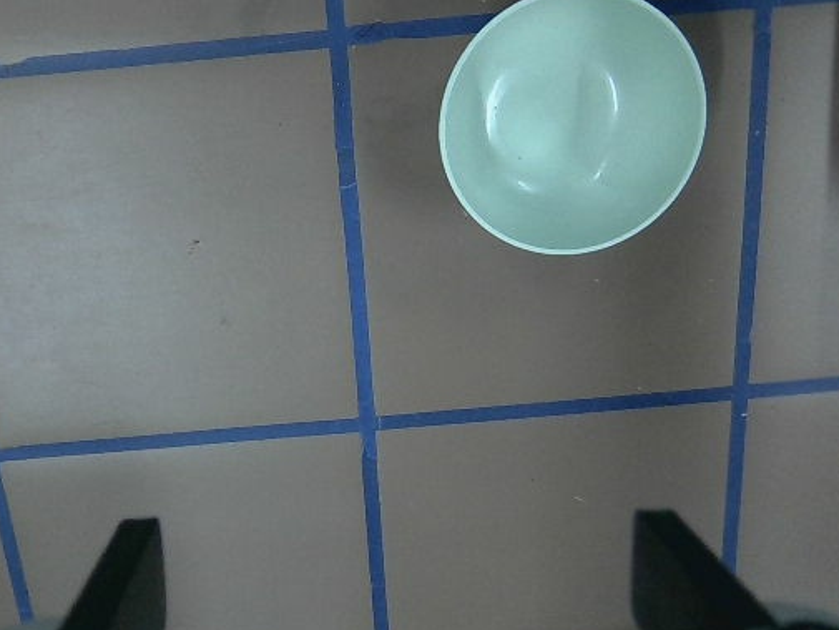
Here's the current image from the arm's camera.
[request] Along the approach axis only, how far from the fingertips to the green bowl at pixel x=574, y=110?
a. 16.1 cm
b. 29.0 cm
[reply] b. 29.0 cm
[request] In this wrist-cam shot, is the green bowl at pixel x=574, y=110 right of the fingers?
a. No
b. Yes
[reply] b. Yes
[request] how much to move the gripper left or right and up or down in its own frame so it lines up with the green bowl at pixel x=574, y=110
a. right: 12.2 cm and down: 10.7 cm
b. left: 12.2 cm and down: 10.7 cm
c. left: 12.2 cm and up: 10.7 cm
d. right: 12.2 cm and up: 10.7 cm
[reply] d. right: 12.2 cm and up: 10.7 cm
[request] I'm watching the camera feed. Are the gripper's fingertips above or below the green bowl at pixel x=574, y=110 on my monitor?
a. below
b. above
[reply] a. below
